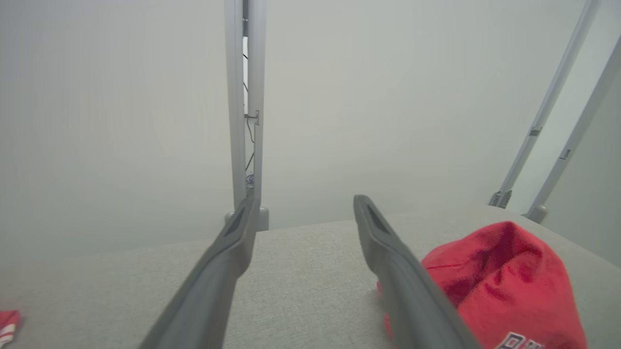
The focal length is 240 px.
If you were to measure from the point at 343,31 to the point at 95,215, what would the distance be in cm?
66.6

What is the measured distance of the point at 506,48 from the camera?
0.637m

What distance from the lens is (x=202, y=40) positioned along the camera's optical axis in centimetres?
42.2

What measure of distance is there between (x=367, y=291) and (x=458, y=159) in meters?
0.709

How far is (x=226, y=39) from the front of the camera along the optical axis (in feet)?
1.426

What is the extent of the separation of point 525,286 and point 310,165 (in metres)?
0.511

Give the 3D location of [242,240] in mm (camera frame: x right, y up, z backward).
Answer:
(-23, -18, -80)

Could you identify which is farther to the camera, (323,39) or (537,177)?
(537,177)

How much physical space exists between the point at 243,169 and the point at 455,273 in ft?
1.608

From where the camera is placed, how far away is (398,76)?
1.919ft

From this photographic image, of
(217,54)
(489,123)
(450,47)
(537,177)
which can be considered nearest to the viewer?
(217,54)

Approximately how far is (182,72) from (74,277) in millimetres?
364

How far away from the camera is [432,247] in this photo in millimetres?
364

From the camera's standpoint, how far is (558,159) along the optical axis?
0.869m

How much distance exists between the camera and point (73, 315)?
0.212 metres

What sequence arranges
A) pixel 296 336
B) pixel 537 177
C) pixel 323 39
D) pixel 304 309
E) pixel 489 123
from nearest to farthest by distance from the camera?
1. pixel 296 336
2. pixel 304 309
3. pixel 323 39
4. pixel 489 123
5. pixel 537 177

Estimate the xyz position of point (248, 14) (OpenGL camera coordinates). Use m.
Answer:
(-0.117, 0.322, -0.434)

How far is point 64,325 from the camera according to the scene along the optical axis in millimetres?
203

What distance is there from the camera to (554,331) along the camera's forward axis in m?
0.139

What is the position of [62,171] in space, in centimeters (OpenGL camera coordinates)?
(-48.2, 3.0, -43.8)

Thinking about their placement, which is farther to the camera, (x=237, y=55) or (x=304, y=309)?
(x=237, y=55)

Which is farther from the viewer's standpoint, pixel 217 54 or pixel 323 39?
pixel 323 39

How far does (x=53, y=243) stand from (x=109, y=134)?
297 mm
